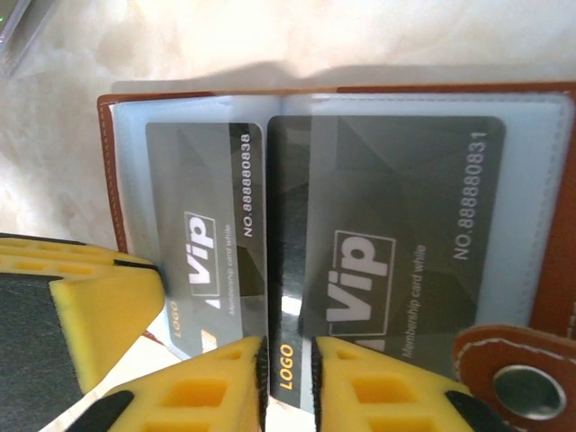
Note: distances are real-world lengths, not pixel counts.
| d(pixel (139, 132), pixel (412, 238)) | 92 mm |
| line length pixel (205, 234) to pixel (532, 302) | 83 mm |
| pixel (532, 302)-pixel (299, 379) closer to camera | pixel (532, 302) |
| distance pixel (435, 230) to pixel (61, 148) | 176 mm |
| pixel (61, 148) depth (from camera) | 172 mm |
| pixel (139, 132) depth estimate | 117 mm |
